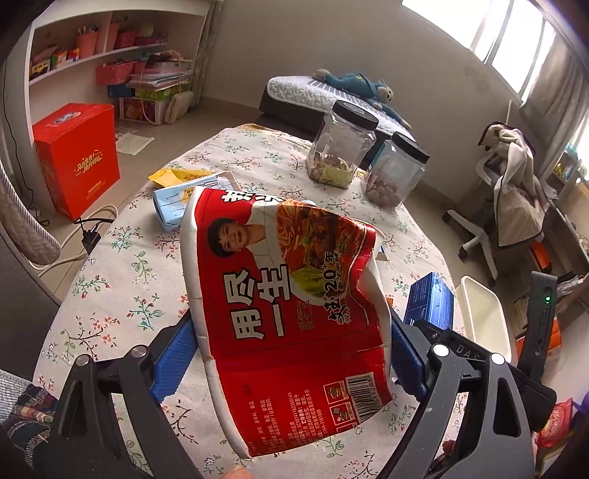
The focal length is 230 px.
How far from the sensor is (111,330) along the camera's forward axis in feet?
0.539

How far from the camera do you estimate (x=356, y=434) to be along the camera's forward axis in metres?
0.171

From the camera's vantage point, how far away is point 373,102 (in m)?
0.772

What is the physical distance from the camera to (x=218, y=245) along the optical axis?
0.293 ft

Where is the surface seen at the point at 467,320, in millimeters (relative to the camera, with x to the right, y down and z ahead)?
(367, 158, 344)

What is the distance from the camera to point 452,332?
12.6 centimetres

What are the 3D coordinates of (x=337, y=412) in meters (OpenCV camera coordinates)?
(0.022, 0.078, 0.082)

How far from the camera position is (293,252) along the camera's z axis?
0.308ft

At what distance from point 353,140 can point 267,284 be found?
37.2 cm

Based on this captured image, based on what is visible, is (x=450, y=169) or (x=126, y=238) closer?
(x=126, y=238)

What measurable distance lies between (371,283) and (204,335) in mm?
77

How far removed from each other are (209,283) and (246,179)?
32.4 centimetres

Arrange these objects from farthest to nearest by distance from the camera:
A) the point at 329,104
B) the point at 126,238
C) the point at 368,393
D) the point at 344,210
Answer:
1. the point at 329,104
2. the point at 344,210
3. the point at 126,238
4. the point at 368,393

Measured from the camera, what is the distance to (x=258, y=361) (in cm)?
8.8

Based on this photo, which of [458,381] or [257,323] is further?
[257,323]

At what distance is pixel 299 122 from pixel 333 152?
0.351 meters

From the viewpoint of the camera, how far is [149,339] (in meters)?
0.178

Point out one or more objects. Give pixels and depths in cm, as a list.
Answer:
- crushed red noodle bowl (287, 313): 9.3 cm
